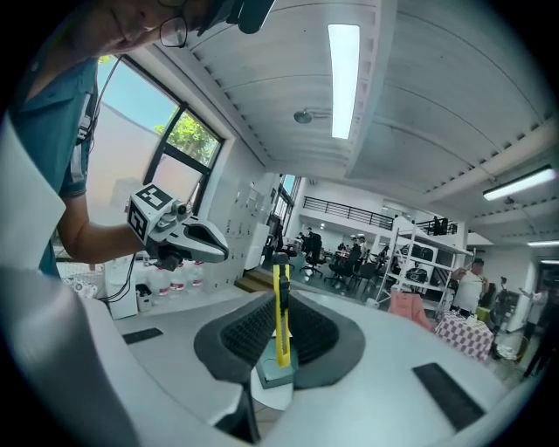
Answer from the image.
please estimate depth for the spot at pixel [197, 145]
2.27 m
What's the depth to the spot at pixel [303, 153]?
3.26 m
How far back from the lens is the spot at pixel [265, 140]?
3.08 m
